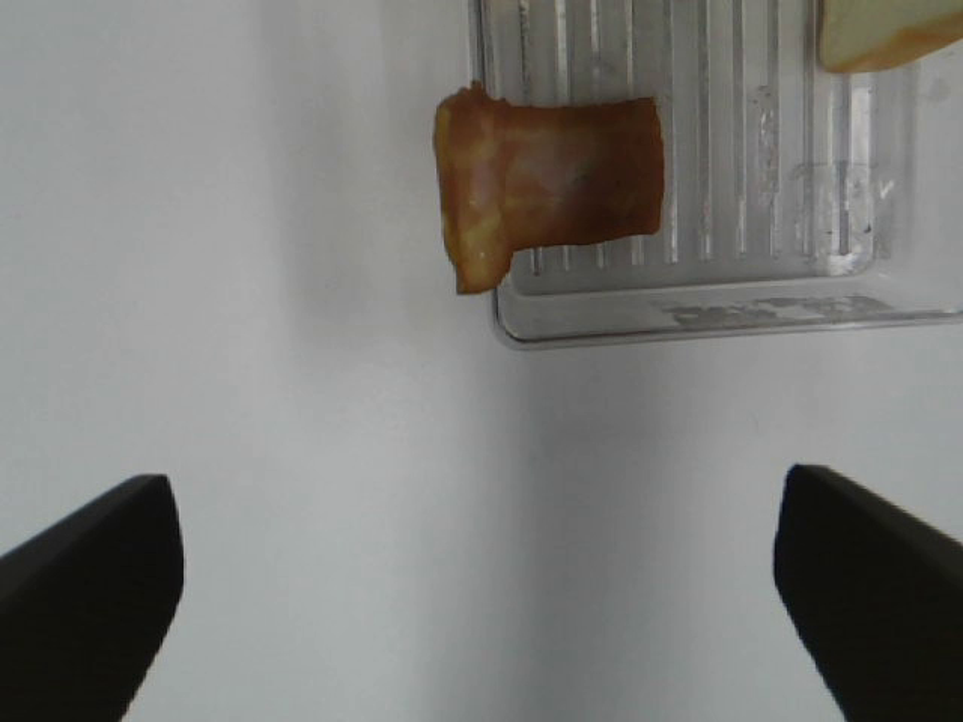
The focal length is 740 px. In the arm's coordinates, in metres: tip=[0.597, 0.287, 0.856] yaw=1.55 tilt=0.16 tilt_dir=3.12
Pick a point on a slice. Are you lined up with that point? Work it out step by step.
Slice: at (867, 33)
Going straight down, the gripper lands at: (471, 348)
Error right in the image ≈ 0.106 m
Error up in the image ≈ 0.095 m
Image right, in the arm's axes = (cos(yaw), sin(yaw)) = (cos(1.55), sin(1.55)) = (0.021, 1.000)
Image up, in the arm's axes = (-sin(yaw), cos(yaw)) = (-1.000, 0.021)
Move = error right * image right + error up * image up = 0.106 * (0.021, 1.000) + 0.095 * (-1.000, 0.021) = (-0.093, 0.108) m
New position = tip + move = (0.597, 0.287) + (-0.093, 0.108) = (0.504, 0.395) m
Length of the move = sqrt((-0.093)^2 + 0.108^2) = 0.143 m
Lined up (within 0.02 m)? 0.143 >= 0.02, so no
